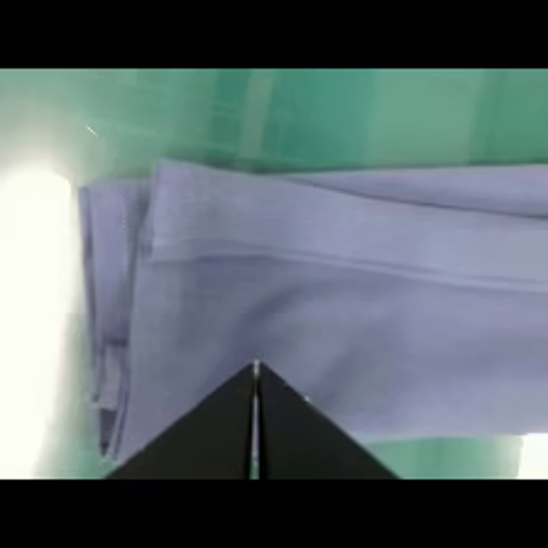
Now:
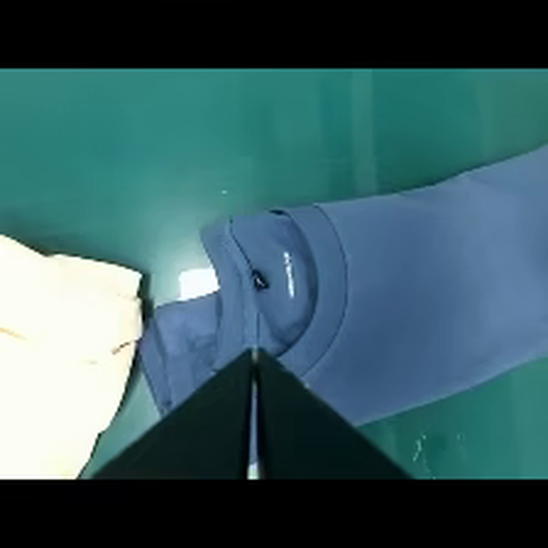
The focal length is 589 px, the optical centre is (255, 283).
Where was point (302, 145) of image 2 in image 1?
out of view
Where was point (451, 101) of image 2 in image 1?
out of view
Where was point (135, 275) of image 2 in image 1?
out of view
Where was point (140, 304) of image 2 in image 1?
out of view
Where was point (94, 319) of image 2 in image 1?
out of view
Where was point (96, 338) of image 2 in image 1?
out of view
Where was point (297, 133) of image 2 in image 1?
out of view
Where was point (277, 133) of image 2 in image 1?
out of view
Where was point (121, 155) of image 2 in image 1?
out of view
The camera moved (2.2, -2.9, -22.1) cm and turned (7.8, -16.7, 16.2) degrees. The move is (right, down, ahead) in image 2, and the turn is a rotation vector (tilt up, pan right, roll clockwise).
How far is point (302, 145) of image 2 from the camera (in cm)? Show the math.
Match in image 1: out of view, so can't triangulate
Estimated depth ≈ 47.2 cm
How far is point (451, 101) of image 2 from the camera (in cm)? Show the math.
Match in image 1: out of view, so can't triangulate
Estimated depth ≈ 46.6 cm
